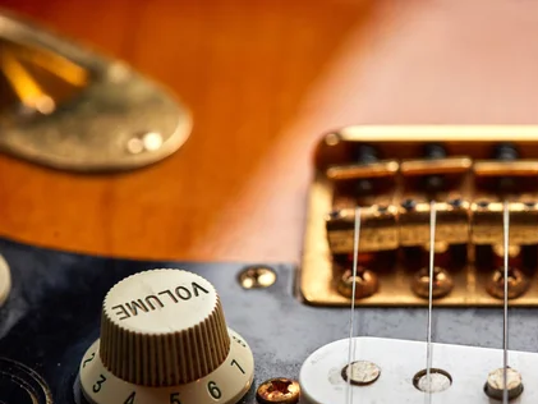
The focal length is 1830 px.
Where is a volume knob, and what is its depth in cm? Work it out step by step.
Position in the image: (165, 352)
Opposite edges: (83, 357), (249, 349)
Apparent span = √((249 − 83)² + (357 − 349)²) = 166 px
Physical span ≈ 2.4 cm
Distance = focal length × physical span / apparent span = 1830 × 2.4 / 166 = 26.5 cm
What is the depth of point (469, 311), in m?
0.287
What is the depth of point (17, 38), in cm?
35.2
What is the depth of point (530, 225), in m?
0.294
